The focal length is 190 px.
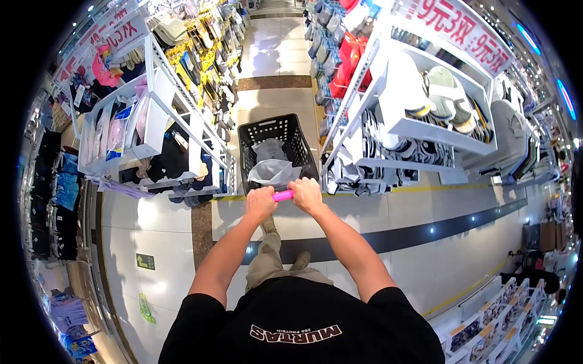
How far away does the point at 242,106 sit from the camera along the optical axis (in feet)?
6.022

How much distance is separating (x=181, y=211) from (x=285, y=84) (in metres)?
1.786

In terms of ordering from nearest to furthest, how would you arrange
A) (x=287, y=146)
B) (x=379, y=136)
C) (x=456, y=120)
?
(x=456, y=120) < (x=379, y=136) < (x=287, y=146)

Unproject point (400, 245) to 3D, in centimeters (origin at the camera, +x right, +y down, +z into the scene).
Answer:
(103.6, 55.2, 174.7)

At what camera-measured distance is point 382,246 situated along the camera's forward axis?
167.9 centimetres

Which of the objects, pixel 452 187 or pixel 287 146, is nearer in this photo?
pixel 287 146

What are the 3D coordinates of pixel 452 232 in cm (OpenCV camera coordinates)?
(200.9, 50.7, 186.6)

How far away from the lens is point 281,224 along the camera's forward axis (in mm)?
1491

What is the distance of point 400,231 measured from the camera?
1695 millimetres

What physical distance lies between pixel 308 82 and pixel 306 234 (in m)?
1.677

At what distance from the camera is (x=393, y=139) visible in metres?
0.655

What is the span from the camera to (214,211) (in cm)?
156.3

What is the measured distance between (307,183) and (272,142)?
36.64 inches

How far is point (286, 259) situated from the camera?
57.70 inches

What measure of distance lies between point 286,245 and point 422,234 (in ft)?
5.136

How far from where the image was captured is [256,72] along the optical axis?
191.0cm

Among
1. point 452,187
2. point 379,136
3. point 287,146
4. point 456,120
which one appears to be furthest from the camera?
point 452,187

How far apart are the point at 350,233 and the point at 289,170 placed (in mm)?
642

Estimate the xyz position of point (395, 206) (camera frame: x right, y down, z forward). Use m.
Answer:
(0.924, 0.123, 1.699)

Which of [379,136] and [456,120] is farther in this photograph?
[379,136]

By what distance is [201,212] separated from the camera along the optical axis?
60.38 inches

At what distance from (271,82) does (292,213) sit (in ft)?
5.085

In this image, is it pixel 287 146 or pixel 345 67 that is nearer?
pixel 345 67
